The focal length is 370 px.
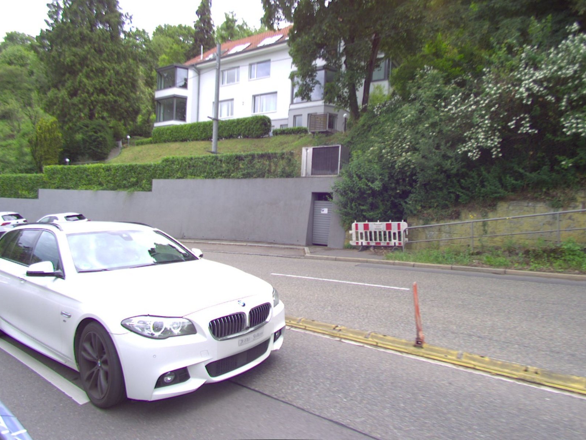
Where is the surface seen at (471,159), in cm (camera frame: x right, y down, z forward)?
(577, -191, 1205)

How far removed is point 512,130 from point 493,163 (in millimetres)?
1792

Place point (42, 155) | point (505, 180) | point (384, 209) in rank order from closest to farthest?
1. point (505, 180)
2. point (384, 209)
3. point (42, 155)

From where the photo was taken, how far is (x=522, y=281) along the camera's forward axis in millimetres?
7961

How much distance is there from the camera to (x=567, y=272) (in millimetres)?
8351

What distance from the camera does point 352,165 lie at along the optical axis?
14637 millimetres

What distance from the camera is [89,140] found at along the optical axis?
32.1 m

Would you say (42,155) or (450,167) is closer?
(450,167)

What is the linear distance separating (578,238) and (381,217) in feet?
20.2

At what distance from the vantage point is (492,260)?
9595 millimetres

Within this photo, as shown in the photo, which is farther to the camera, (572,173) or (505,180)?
(505,180)

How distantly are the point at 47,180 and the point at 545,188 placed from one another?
1132 inches

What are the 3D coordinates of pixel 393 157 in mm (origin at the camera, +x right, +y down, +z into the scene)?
(3792, -2309, 13979)

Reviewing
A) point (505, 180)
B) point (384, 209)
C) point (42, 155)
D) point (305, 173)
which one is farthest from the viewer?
point (42, 155)

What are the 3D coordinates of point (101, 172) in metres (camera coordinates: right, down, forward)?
(-12.51, -3.01, 23.33)

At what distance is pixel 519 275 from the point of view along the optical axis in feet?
28.5

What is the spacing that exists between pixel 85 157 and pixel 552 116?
39.7 meters

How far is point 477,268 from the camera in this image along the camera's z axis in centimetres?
934

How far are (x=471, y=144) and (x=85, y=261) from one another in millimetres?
10790

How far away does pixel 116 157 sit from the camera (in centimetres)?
3199

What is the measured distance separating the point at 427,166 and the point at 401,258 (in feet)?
11.1

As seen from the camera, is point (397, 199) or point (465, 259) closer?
point (465, 259)

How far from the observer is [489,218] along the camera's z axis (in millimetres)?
11678
